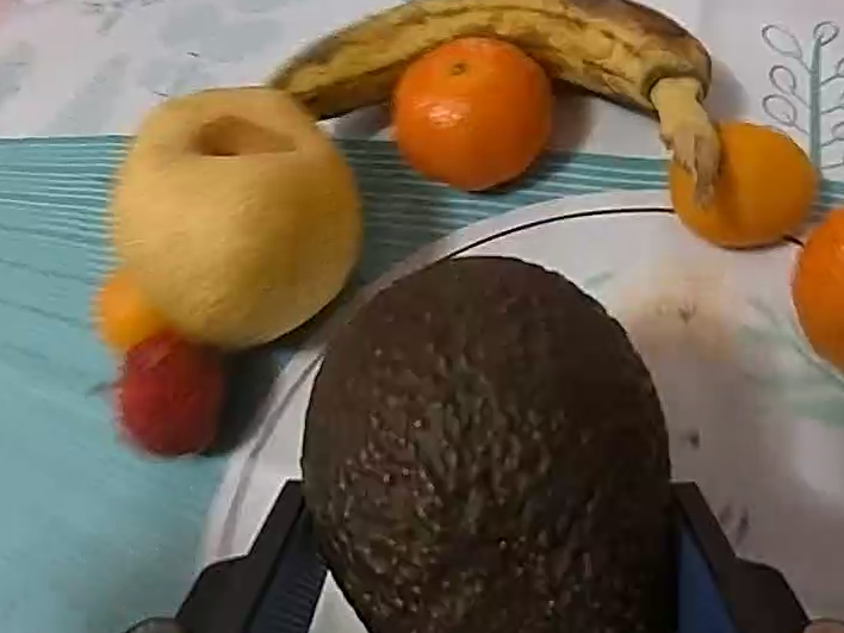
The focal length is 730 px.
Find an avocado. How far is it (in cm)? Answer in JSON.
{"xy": [484, 434], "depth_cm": 9.0}
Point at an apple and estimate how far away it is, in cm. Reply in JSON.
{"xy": [233, 203], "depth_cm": 15.6}
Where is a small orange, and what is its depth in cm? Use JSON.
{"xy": [762, 192], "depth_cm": 16.2}
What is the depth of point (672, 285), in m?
0.181
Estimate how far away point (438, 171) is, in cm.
19.8
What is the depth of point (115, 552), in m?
0.180
